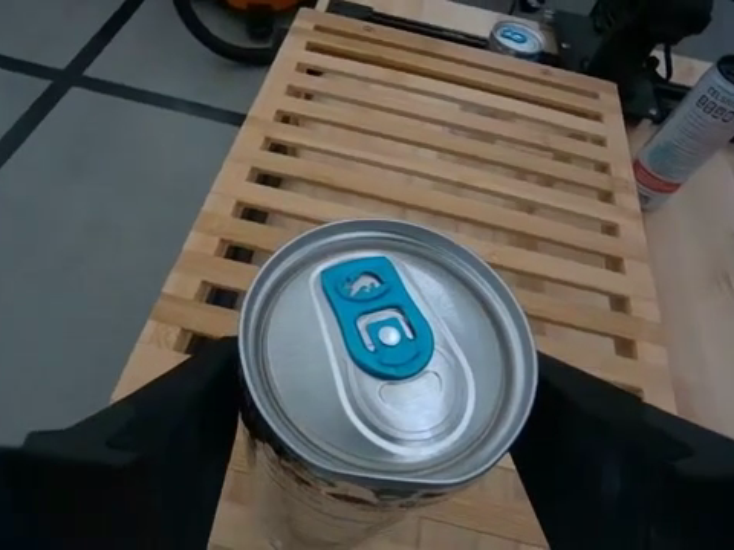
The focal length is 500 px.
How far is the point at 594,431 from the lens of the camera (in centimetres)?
7.6

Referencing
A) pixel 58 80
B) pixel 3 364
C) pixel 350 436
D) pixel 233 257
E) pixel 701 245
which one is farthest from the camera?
pixel 58 80

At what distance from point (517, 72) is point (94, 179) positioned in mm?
1442

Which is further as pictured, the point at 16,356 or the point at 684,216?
the point at 16,356

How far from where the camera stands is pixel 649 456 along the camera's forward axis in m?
0.07

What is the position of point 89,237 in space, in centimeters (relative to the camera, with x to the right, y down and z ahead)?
(-78.2, -10.6, 134.1)

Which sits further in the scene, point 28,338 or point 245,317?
point 28,338

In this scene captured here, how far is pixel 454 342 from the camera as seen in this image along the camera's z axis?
9.2 cm

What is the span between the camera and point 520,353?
9.2 centimetres

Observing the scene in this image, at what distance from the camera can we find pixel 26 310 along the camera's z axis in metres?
1.19

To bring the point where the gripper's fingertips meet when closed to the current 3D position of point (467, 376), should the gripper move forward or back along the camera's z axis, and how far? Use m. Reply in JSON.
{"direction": "back", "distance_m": 0.021}

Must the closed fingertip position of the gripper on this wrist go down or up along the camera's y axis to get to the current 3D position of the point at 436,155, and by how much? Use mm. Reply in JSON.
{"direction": "up", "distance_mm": 94}

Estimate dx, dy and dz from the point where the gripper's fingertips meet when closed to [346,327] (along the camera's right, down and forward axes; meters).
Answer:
(-0.007, -0.011, -0.021)

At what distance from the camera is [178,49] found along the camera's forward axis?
188.1 centimetres

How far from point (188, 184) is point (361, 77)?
4.288ft

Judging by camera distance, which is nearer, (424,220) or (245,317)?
(245,317)

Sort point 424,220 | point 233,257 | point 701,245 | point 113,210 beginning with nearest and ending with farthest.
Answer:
point 233,257, point 424,220, point 701,245, point 113,210

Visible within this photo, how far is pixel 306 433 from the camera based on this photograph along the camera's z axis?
0.08m

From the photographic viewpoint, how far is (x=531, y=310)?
25.3cm

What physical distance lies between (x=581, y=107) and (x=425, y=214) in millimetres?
172

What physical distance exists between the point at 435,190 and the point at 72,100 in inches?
70.16

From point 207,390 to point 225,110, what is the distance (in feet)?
6.01

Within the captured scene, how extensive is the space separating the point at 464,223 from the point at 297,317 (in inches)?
8.08

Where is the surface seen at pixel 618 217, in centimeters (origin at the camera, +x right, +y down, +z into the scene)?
(15.0, -3.4, 30.5)

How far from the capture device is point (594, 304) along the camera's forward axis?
26.8 cm

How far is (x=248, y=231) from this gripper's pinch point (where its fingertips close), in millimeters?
156

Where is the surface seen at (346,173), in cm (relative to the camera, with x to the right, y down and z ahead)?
(-1.2, -5.8, 28.2)
